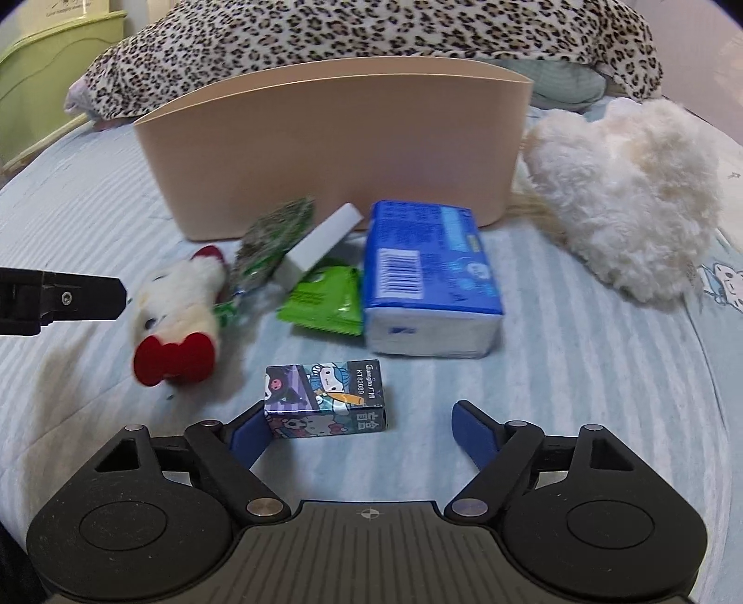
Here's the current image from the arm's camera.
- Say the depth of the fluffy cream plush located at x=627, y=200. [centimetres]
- The depth is 17.0 cm.
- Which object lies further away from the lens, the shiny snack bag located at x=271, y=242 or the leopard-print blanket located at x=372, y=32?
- The leopard-print blanket lies farther out.
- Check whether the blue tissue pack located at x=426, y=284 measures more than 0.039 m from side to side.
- Yes.
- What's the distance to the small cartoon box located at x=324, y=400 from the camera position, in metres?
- Depth: 0.125 m.
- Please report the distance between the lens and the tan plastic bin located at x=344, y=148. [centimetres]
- I'd say 19.4 cm.
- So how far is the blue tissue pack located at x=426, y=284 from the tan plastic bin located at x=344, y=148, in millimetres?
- Close to 104 mm.
